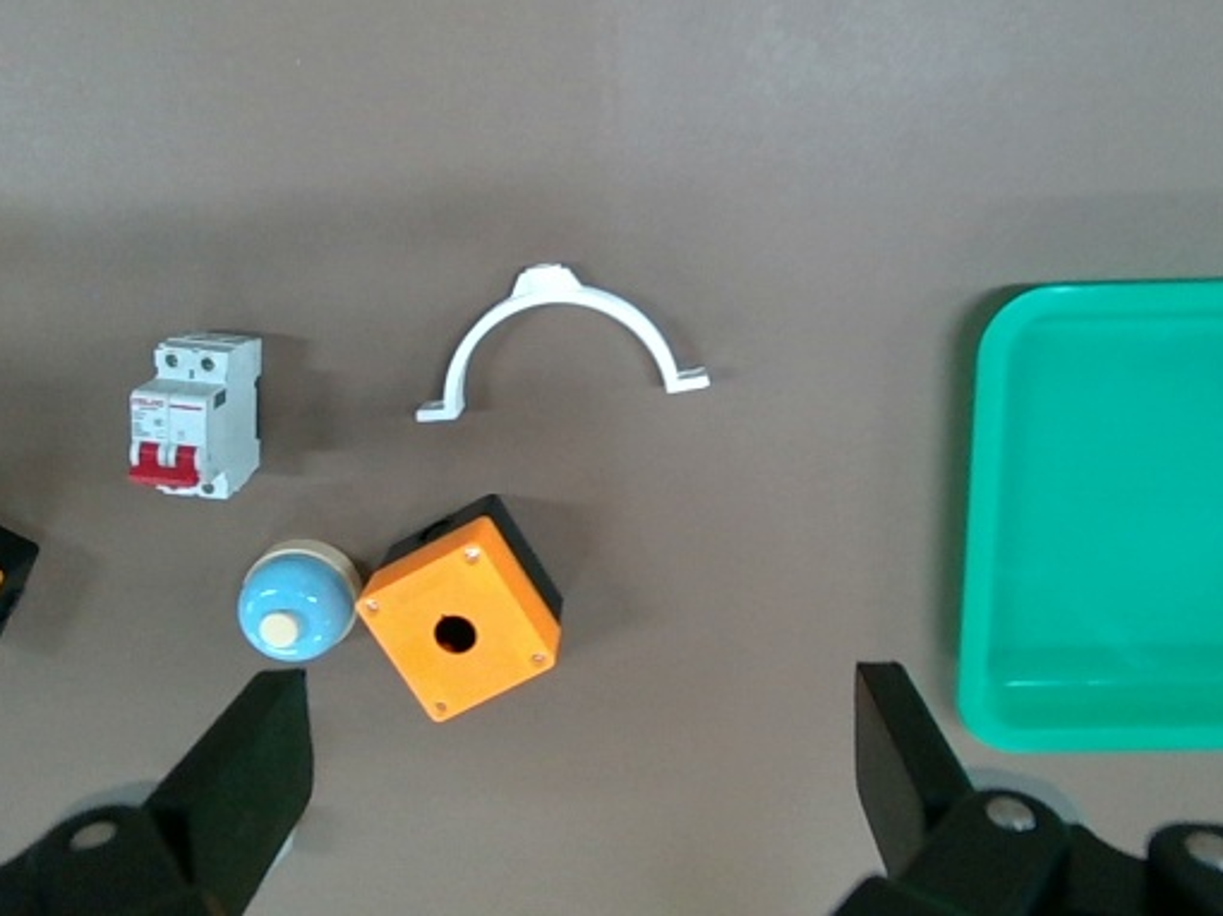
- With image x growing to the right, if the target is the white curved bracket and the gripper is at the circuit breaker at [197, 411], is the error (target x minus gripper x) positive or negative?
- Positive
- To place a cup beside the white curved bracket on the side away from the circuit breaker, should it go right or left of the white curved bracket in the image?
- Right
